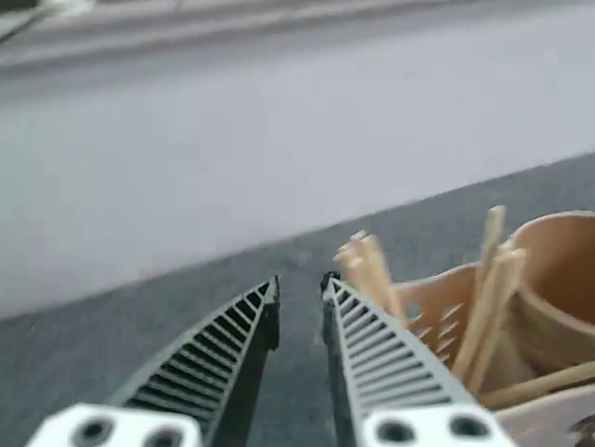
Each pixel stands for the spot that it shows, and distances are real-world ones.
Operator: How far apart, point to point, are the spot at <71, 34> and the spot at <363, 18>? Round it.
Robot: That's roughly 23 centimetres.
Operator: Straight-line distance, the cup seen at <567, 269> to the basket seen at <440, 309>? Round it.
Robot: About 7 centimetres.
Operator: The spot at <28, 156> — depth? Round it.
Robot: Maybe 36 centimetres.
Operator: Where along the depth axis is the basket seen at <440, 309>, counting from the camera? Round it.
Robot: Approximately 24 centimetres.
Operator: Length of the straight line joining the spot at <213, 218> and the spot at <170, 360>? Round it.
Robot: About 37 centimetres.
